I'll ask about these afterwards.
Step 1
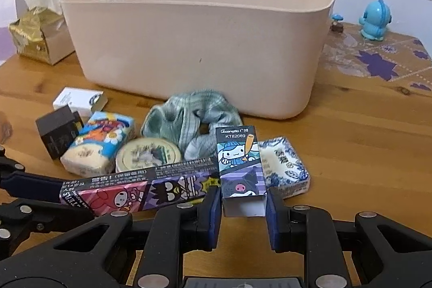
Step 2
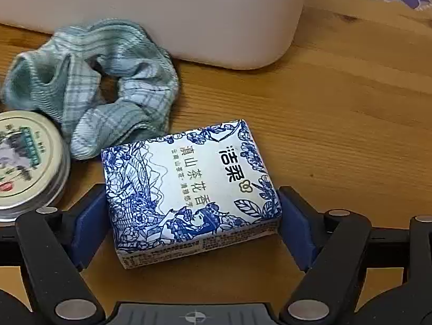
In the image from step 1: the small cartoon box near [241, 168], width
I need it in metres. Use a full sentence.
The real width of the small cartoon box near [241, 168] is roughly 0.021 m.

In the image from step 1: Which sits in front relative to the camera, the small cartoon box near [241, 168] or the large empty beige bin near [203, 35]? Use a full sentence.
Looking at the small cartoon box near [241, 168] and the large empty beige bin near [203, 35], what sits nearer the lens is the small cartoon box.

